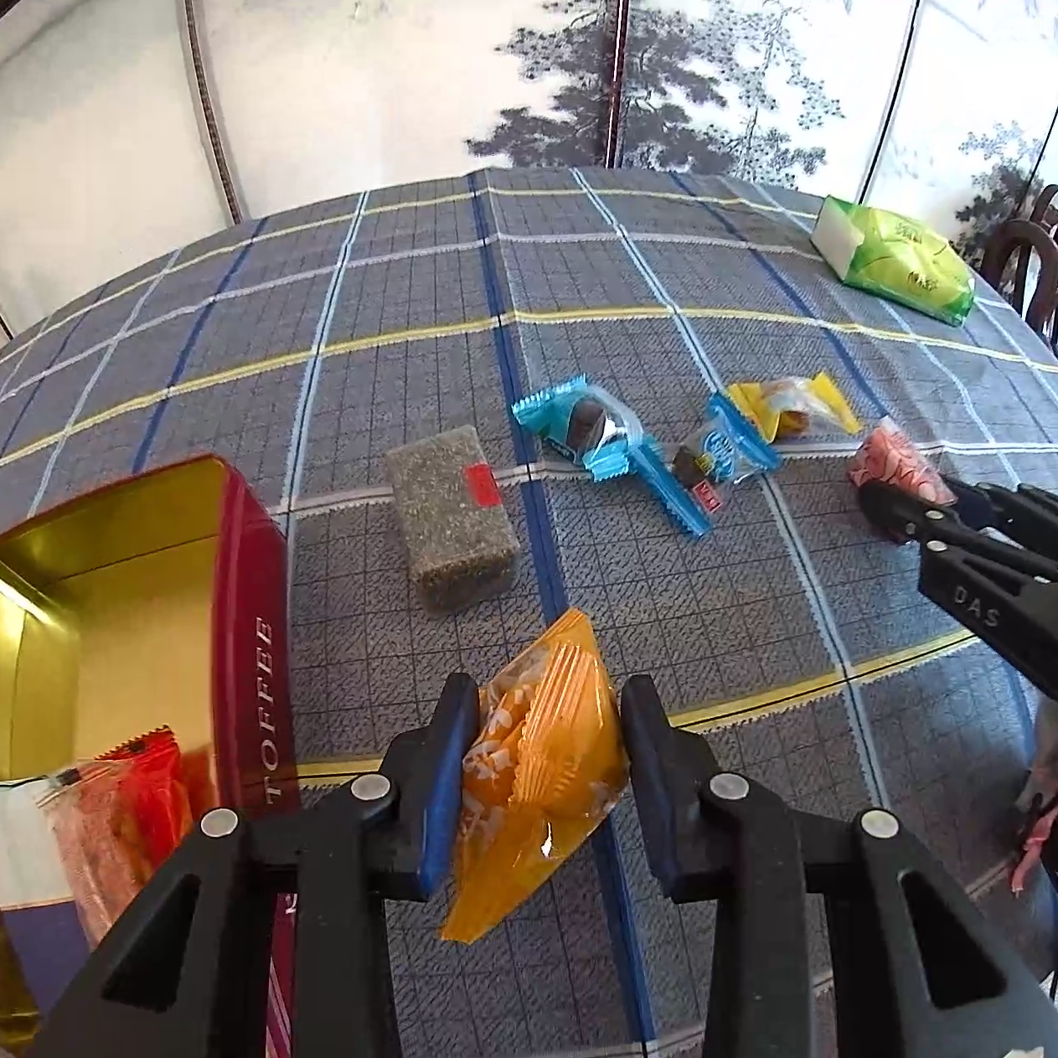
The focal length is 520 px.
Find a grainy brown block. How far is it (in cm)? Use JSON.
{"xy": [455, 518], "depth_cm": 16.8}
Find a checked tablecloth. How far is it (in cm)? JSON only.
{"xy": [388, 325], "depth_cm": 26.3}
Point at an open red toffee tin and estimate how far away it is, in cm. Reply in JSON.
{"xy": [254, 627], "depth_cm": 14.3}
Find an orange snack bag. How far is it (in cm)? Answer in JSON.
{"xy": [539, 765], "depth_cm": 9.5}
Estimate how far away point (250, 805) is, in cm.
10.8
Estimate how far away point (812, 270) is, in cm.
32.7
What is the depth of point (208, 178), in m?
0.409
